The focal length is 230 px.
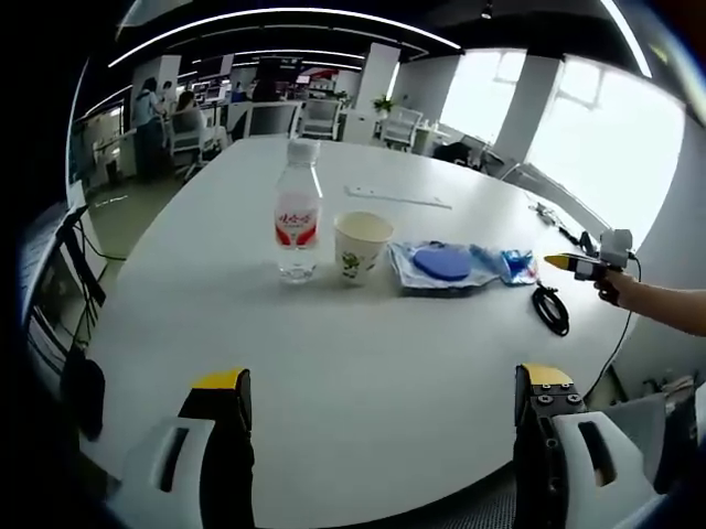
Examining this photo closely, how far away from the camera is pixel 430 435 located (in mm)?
185

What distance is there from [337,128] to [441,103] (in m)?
2.469

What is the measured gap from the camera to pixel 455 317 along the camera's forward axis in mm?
313

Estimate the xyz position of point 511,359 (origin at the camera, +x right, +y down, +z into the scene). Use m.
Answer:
(0.192, 0.125, 0.274)

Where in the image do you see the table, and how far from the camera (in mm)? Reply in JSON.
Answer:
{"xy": [331, 364], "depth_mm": 225}

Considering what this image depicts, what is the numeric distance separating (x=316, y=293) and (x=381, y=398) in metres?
0.151

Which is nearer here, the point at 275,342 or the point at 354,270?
the point at 275,342

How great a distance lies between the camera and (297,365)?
21.4 centimetres

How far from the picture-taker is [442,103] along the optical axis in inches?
139.27

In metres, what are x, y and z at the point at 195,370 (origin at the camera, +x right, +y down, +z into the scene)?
(-0.185, 0.102, 0.171)

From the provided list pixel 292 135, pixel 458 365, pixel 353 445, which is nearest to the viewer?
pixel 353 445

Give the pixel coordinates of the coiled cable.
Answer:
(549, 309)

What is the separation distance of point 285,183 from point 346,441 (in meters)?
0.253

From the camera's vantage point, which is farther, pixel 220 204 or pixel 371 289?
pixel 220 204

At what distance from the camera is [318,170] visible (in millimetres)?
616

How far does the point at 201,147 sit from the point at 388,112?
8.129 feet

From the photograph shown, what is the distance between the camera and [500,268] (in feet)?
1.289

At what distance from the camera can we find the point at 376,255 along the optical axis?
0.286 m

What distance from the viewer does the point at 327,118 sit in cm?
249.3
